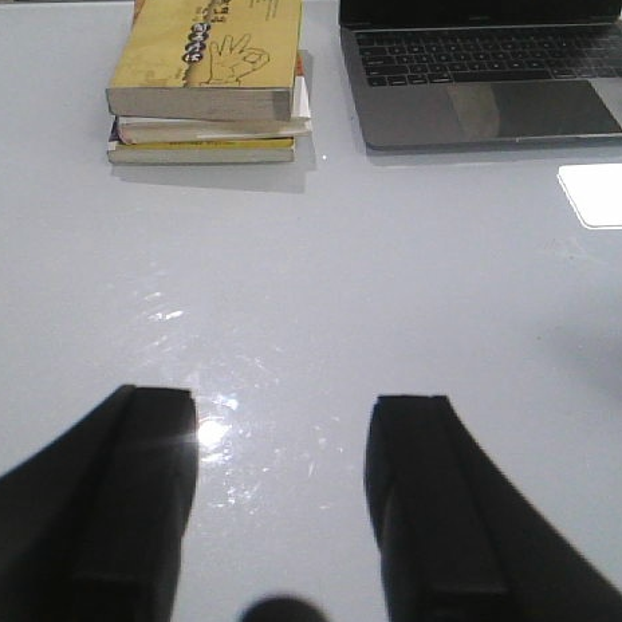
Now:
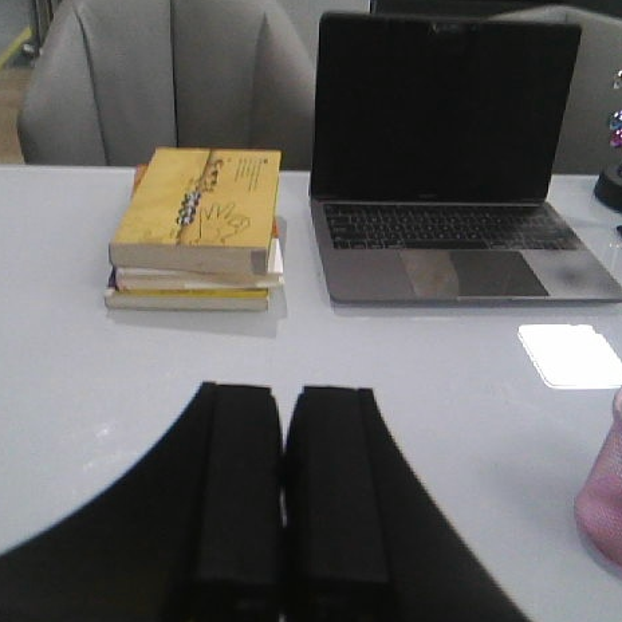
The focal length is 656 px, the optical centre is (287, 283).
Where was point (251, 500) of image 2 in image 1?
on the gripper
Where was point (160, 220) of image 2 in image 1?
[164, 58]
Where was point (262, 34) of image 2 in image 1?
out of view
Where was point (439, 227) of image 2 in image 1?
[492, 55]
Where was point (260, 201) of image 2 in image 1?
[281, 30]
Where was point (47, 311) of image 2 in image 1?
[47, 170]
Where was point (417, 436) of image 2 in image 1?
[467, 300]
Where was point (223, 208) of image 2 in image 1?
[237, 41]
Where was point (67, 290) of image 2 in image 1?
[68, 145]
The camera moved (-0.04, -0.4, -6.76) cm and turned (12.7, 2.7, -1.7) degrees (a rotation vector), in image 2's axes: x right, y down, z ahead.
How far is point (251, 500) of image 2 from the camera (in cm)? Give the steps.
In image 1: it moves with the camera, so can't triangulate
Depth ≈ 8.5 cm
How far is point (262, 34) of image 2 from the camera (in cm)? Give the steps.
In image 1: out of view, so can't triangulate
Depth ≈ 106.1 cm
